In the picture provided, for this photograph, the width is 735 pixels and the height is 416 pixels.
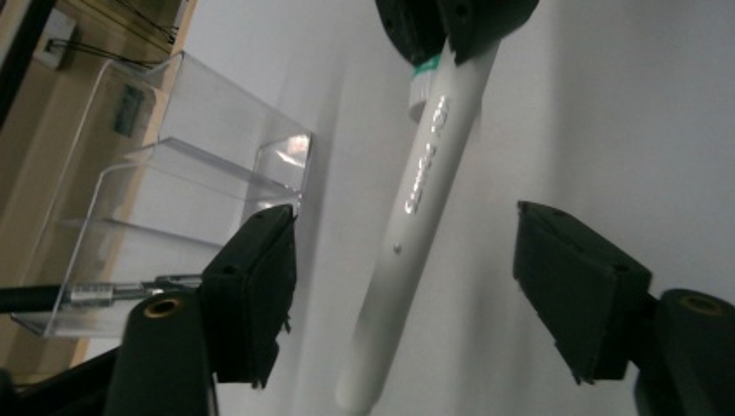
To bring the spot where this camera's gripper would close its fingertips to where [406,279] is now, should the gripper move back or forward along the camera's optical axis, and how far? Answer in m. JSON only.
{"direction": "back", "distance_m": 0.019}

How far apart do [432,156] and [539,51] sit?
0.341 ft

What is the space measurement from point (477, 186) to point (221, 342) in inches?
4.73

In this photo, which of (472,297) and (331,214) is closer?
(472,297)

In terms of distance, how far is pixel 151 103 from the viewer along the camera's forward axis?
0.201 meters

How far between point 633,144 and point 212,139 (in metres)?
0.174

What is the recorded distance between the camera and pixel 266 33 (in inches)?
12.44

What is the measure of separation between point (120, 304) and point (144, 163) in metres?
0.057

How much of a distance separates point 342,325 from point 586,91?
14.4 cm

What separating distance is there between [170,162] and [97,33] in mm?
1570

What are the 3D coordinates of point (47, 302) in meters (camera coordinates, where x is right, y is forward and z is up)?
(-0.139, 0.161, -0.041)

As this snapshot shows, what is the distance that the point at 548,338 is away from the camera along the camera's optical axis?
12.6cm

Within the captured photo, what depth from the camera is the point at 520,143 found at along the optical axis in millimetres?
151

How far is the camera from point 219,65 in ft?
1.172

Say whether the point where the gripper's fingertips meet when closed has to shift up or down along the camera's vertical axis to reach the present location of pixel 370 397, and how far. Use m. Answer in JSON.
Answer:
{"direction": "down", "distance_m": 0.043}

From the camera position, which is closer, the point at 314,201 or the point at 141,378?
the point at 141,378

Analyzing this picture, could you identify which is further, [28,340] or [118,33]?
[118,33]

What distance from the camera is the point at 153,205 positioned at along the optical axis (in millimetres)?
156

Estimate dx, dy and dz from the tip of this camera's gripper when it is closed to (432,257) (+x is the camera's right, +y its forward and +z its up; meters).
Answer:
(0.018, 0.048, -0.014)

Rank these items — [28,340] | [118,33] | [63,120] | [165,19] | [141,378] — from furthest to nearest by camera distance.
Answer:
[165,19]
[118,33]
[63,120]
[28,340]
[141,378]

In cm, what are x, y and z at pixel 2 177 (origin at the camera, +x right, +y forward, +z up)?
(-107.1, 109.5, 9.0)

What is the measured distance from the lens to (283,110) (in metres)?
0.266

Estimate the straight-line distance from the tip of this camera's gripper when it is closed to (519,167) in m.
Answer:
0.066

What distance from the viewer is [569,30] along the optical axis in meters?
0.152

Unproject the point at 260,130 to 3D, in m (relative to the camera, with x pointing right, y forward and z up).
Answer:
(-0.058, 0.204, 0.042)

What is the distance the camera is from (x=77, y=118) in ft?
4.169

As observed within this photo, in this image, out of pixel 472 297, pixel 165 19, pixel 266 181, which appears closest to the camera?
pixel 472 297
